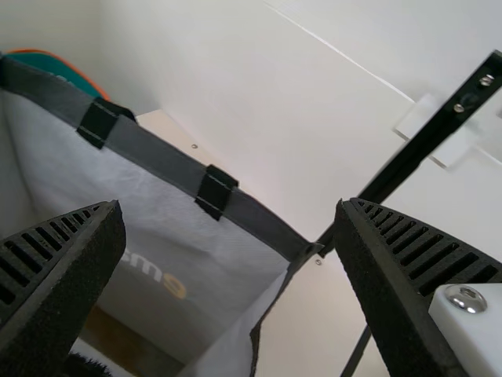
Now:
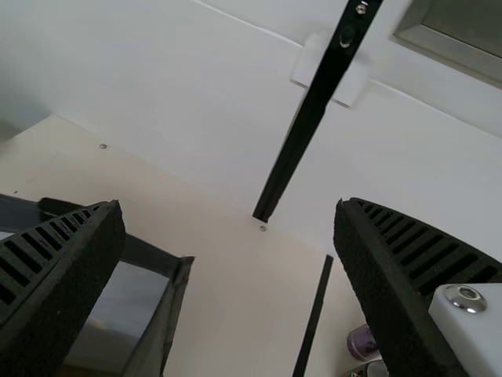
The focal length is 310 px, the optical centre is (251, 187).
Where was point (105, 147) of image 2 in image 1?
[196, 147]
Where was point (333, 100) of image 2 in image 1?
[431, 157]
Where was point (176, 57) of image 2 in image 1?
[290, 86]
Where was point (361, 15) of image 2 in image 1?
[485, 87]
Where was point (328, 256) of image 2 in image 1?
hidden
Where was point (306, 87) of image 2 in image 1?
[407, 139]
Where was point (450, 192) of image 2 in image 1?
out of view
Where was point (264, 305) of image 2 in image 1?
[305, 336]
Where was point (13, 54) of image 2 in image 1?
[149, 54]
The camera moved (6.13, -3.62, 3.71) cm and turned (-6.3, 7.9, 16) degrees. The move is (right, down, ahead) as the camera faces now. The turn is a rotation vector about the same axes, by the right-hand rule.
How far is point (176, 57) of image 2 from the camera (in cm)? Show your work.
Same point in image 1: (290, 86)
Lens distortion: small
Corrected for the turn = (290, 86) rotated by (6.3, -7.9, -16) degrees = (213, 46)
Parallax in x = 213 - 176 = 37 px
Pixels from centre = 213 - 251 = -38 px
Depth = (focal length * move right - pixels from centre * move ahead) / parallax = (310 * 6.13 - (-38) * 3.71) / 37 = (1900.3 - (-140.98)) / 37 = 2041.28 / 37 = 55.2 cm
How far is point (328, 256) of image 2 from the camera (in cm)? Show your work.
Same point in image 1: hidden, so can't triangulate
Depth ~ 71.5 cm
